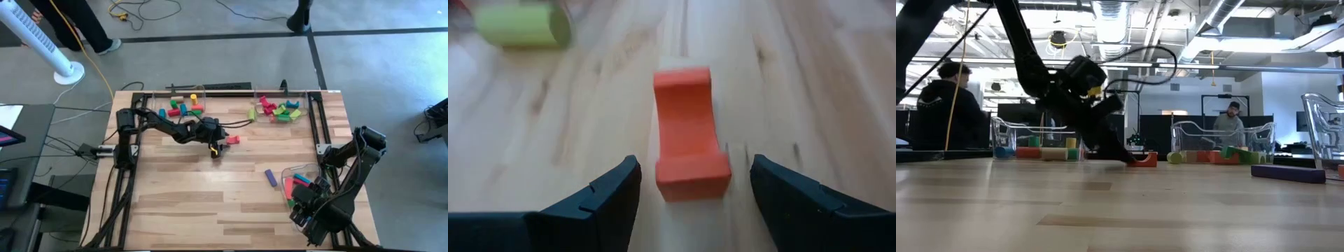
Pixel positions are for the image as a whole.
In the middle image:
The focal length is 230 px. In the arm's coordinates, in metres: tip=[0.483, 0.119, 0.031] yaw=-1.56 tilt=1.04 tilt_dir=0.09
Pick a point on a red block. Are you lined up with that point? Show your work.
Red block: at (689, 132)
Spot straight below the gripper: (695, 168)
Gap right in the picture ≈ -0.001 m
Gap up in the picture ≈ 0.014 m
Picture right, in the arm's axes = (cos(yaw), sin(yaw)) = (cos(-1.56), sin(-1.56)) = (0.011, -1.000)
Picture up, in the arm's axes = (-sin(yaw), cos(yaw)) = (1.000, 0.011)
Move = gap right × picture right + gap up × picture up = -0.001 × (0.011, -1.000) + 0.014 × (1.000, 0.011) = (0.014, 0.001) m
Target = tip + move = (0.483, 0.119) + (0.014, 0.001) = (0.497, 0.120) m
Distance to move = √(0.014² + 0.001²) = 0.014 m
Lined up (within 0.02 m)? 0.014 < 0.02, so yes
